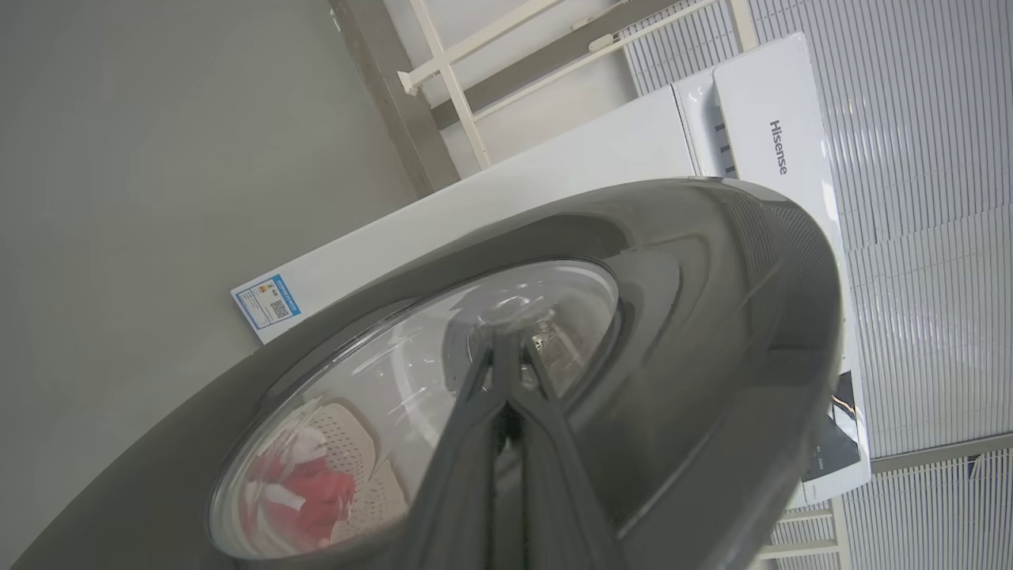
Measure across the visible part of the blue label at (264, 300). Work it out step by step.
Actual size ~ 6.9 cm
Edge pixels: (257, 283), (275, 324)
Size in the image = sqrt((275 - 257)**2 + (324 - 283)**2) = 45 px
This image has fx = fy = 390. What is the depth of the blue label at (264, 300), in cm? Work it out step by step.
Depth = focal length * actual size / size in the image = 390 * 6.9 / 45 = 59.8 cm
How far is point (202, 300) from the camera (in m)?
0.565
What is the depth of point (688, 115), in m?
0.407
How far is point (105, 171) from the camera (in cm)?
46.7
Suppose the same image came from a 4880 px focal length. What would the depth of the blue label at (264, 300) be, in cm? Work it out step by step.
Depth = focal length * actual size / size in the image = 4880 * 6.9 / 45 = 748.3 cm
